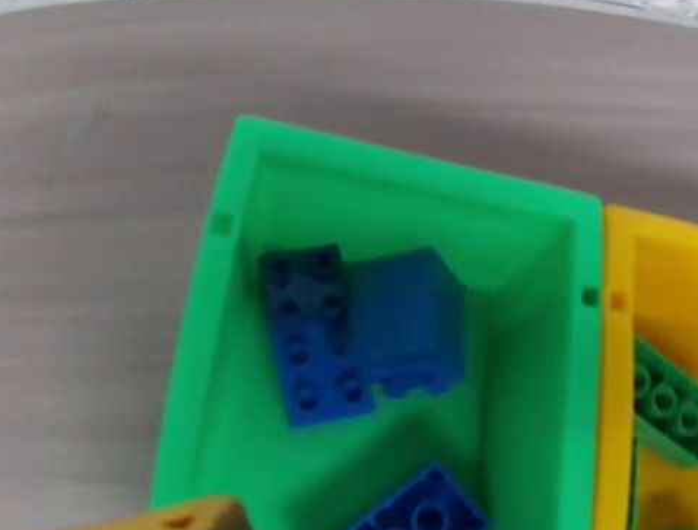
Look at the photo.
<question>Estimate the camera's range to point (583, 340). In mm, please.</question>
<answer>170</answer>
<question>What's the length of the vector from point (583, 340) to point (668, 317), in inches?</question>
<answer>4.1</answer>
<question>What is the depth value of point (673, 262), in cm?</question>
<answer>19.8</answer>
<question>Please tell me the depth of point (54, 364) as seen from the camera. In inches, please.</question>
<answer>8.7</answer>
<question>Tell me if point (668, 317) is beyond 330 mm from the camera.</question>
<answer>no</answer>
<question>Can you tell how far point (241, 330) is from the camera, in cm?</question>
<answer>21.9</answer>
